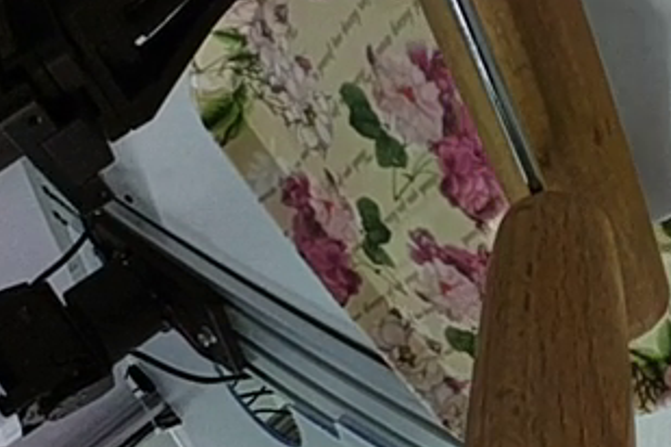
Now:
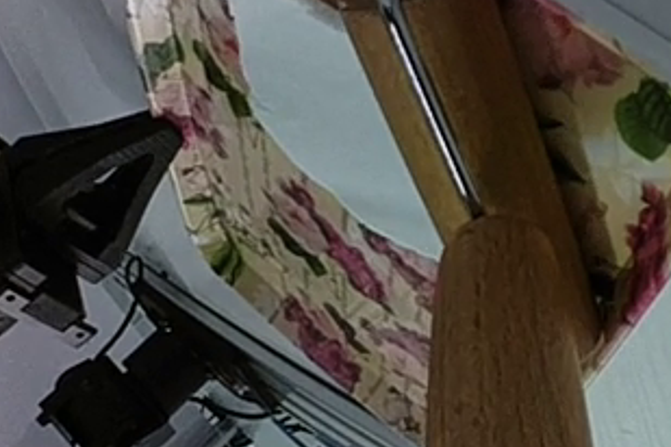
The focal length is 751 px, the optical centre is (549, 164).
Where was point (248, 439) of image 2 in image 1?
[177, 418]
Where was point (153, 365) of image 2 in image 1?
[100, 299]
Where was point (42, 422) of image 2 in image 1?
out of view
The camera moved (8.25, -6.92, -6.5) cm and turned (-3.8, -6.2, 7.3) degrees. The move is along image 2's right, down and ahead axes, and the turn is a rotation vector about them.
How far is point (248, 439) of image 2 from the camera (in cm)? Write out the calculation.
In image 1: (177, 418)
Lens distortion: too large to triangulate
Depth by eye ≈ 85.1 cm
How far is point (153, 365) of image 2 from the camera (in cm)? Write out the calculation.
In image 1: (100, 299)
Lens distortion: too large to triangulate
Depth by eye ≈ 54.3 cm
